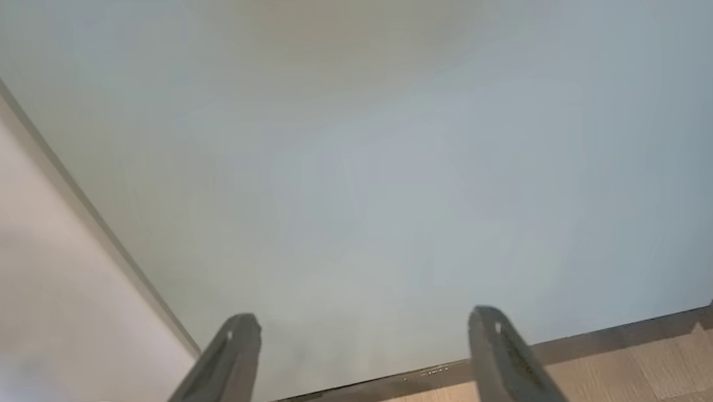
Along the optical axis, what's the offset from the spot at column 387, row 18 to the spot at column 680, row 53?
Around 0.034 m deeper.

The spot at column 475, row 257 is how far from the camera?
Roughly 0.335 m from the viewpoint.

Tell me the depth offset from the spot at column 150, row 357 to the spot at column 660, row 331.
Depth difference is 0.154 m.

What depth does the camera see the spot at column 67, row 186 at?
Somewhere near 0.256 m.

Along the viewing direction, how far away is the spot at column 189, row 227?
I'd say 0.281 m.

